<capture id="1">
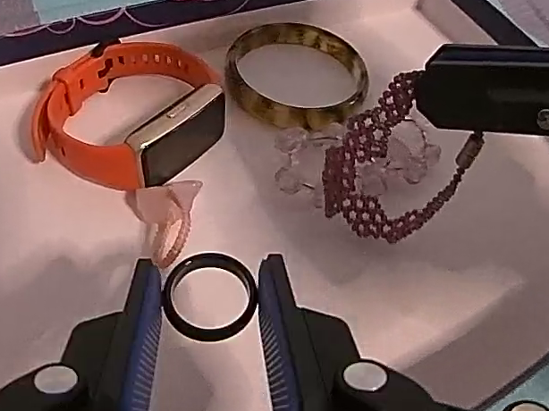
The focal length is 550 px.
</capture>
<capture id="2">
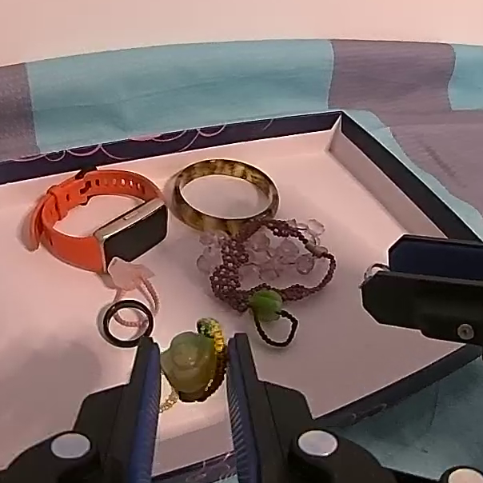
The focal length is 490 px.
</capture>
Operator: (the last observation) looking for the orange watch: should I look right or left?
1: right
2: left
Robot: 2
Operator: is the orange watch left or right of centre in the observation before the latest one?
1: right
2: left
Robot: 2
